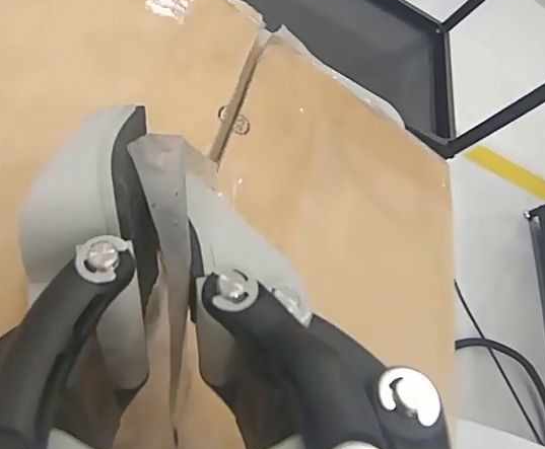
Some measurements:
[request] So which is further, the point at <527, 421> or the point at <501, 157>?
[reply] The point at <501, 157>, I'd say.
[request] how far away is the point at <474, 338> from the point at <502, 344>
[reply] Just about 0.08 m.
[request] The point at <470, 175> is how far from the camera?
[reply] Somewhere near 1.67 m.
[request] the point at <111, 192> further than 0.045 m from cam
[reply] yes
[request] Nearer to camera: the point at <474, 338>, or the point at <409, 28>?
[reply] The point at <409, 28>, I think.
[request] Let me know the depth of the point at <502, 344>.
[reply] Close to 1.37 m.
